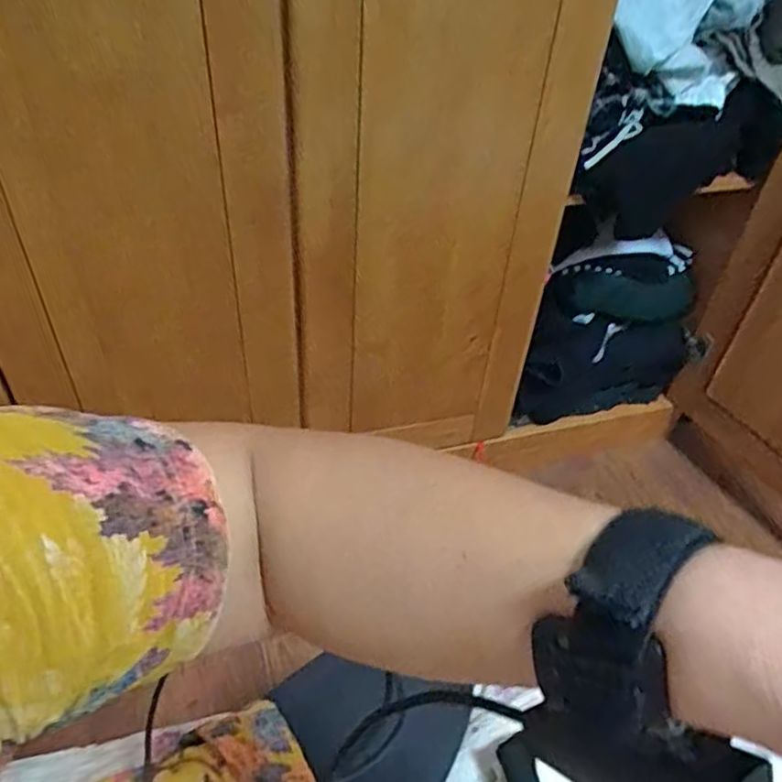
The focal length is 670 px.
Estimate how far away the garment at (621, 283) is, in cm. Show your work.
Opposite edges: (547, 283), (693, 275)
True size ≈ 26.2 cm
Size in pixels = √((693 - 547)² + (283 - 275)²) = 146 px
Depth = focal length × true size / size in pixels = 670 × 26.2 / 146 = 120.2 cm
